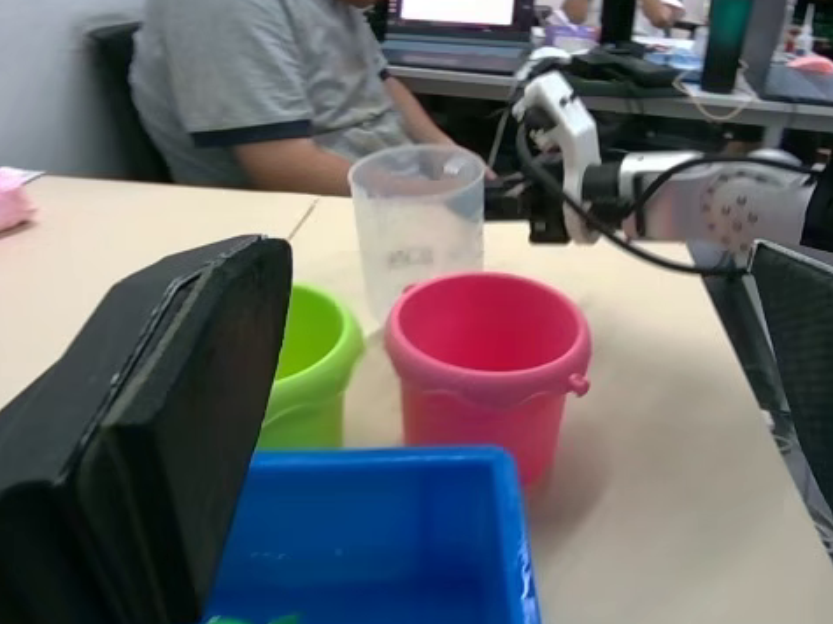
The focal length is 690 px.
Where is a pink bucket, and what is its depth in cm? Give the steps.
Location: (509, 381)
Edges: (386, 334), (566, 394)
Span in pixels = sqrt((566 - 386)^2 + (394 - 334)^2) = 190 px
True span ≈ 9.5 cm
Distance from the camera = focal length * true span / span in pixels = 690 * 9.5 / 190 = 34.5 cm
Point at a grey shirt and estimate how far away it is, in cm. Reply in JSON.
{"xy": [248, 56], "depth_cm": 84.0}
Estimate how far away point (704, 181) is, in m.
0.424
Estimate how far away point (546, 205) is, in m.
0.475
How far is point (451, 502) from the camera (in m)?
0.295
